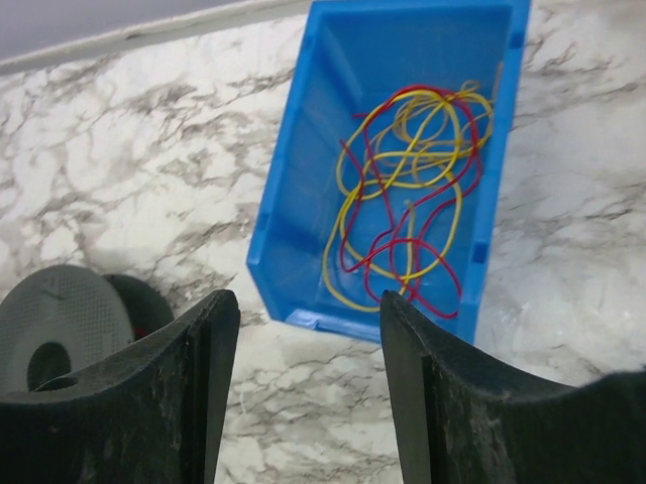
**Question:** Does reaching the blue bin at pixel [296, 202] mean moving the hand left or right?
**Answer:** left

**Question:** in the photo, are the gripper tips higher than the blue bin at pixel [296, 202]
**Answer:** no

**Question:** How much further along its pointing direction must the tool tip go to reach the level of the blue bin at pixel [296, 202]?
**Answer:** 15.5cm

